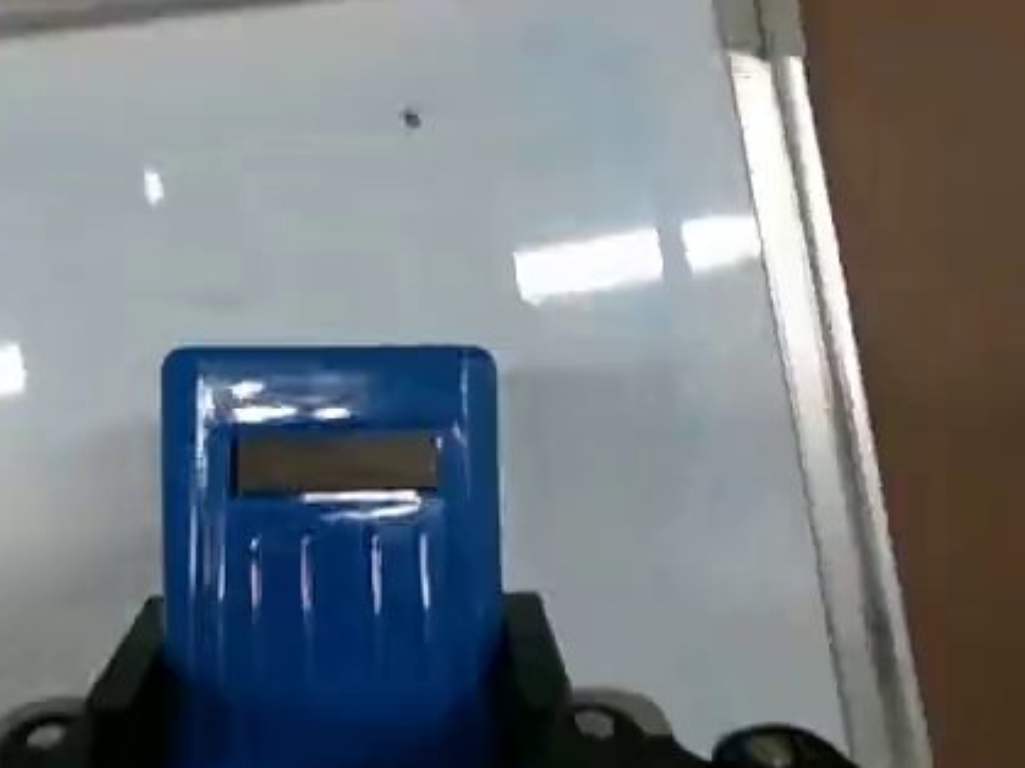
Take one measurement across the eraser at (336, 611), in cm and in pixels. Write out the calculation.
Real size: about 4.6 cm
Edges: (162, 611), (505, 611)
Size in the image = 505 - 162 = 343 px
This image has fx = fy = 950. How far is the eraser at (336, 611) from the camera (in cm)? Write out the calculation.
Distance from the camera = focal length * real size / size in the image = 950 * 4.6 / 343 = 12.7 cm
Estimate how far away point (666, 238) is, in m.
0.205
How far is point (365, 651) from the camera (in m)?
0.127
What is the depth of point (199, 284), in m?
0.208
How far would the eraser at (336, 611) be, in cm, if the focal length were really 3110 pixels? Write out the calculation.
Distance from the camera = focal length * real size / size in the image = 3110 * 4.6 / 343 = 41.7 cm
